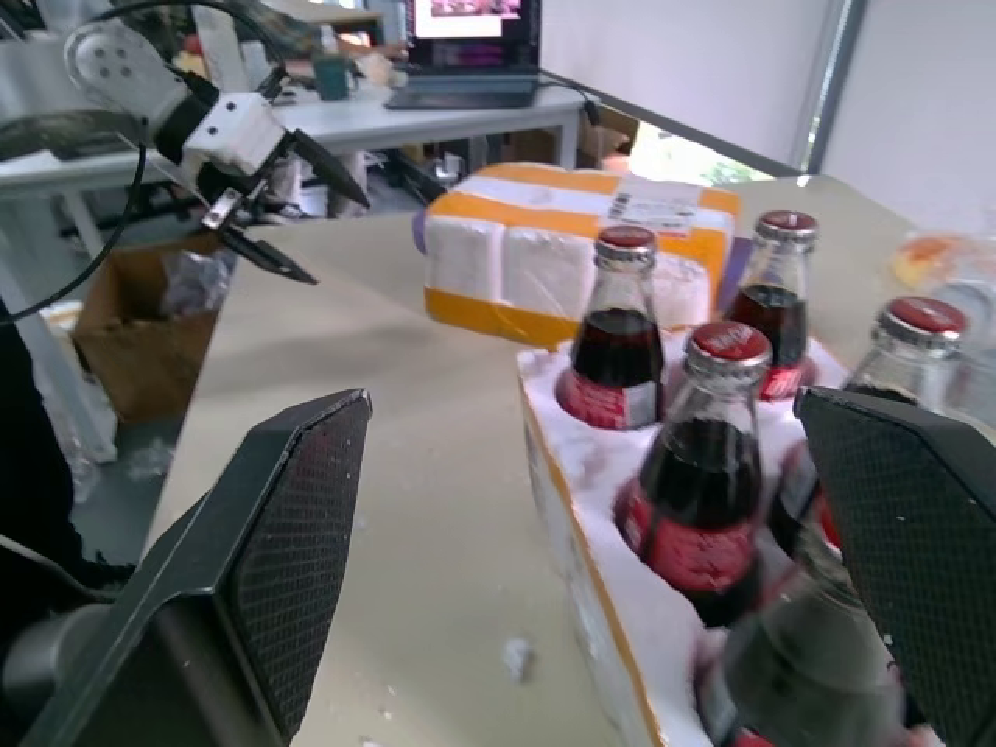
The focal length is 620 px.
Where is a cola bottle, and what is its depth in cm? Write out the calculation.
Location: (610, 388)
Opposite edges: (608, 428), (617, 226)
Span in the image = sqrt((617 - 608)^2 + (428 - 226)^2) = 202 px
Physical span ≈ 9.6 cm
Depth = focal length * physical span / span in the image = 620 * 9.6 / 202 = 29.5 cm
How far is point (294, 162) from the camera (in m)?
0.44
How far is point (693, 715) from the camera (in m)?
0.19
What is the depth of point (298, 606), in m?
0.07
